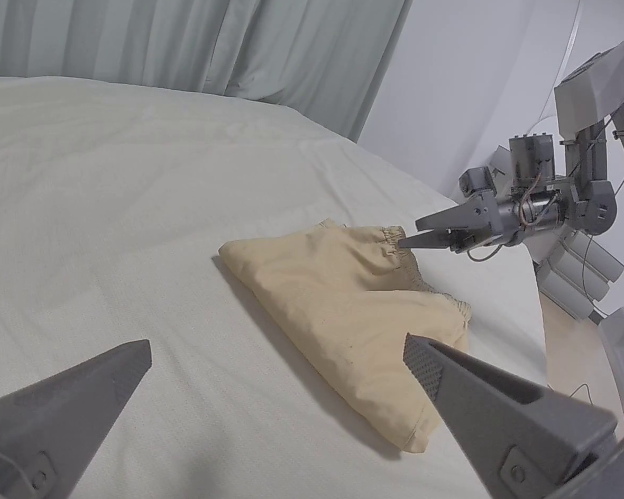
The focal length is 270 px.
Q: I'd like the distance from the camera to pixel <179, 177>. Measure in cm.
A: approx. 39.5 centimetres
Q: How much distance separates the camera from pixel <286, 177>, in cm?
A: approx. 56.4 centimetres
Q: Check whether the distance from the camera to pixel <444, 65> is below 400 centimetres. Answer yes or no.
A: yes
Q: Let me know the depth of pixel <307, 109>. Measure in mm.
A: approx. 1647 millimetres
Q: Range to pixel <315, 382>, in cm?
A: approx. 23.6 centimetres
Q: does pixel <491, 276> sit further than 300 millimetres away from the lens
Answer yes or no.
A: yes
